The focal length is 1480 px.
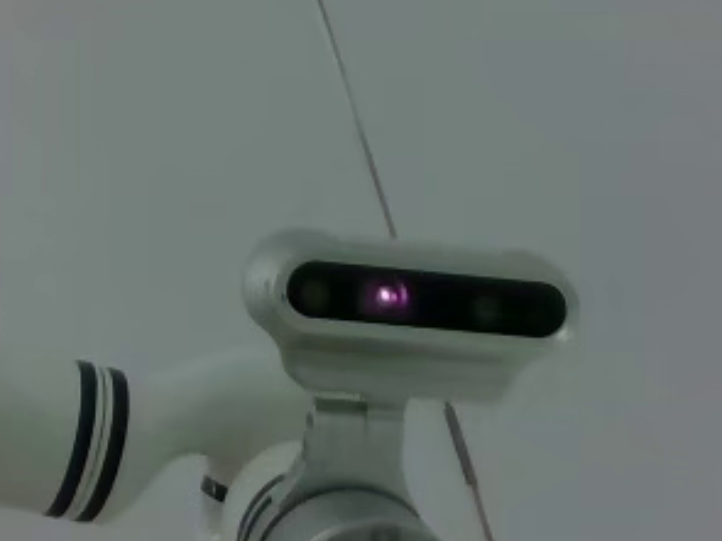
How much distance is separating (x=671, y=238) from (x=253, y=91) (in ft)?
0.776

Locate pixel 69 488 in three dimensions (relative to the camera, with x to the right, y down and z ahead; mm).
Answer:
(-94, 70, 472)

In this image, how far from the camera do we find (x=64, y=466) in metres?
0.468

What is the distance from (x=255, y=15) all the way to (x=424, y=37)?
0.295ft

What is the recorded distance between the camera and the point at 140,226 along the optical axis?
77.3cm

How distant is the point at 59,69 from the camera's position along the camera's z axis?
2.529 ft

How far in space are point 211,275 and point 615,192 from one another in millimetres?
220

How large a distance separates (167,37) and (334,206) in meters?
0.124

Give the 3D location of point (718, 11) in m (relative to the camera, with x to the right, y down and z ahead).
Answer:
(0.188, -0.136, 0.802)

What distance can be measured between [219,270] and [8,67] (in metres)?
0.152

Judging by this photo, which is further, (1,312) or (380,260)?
(1,312)

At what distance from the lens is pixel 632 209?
802 mm

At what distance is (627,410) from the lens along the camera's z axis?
80.2 cm

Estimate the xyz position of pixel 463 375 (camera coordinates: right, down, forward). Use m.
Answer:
(0.030, 0.031, 0.436)

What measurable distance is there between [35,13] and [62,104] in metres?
0.049

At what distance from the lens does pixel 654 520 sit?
0.805 m

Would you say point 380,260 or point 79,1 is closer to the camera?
point 380,260

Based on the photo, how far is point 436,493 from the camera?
2.601ft

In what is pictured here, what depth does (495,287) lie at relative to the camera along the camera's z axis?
42.1 centimetres

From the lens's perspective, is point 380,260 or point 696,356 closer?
point 380,260

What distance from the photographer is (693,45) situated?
0.802m
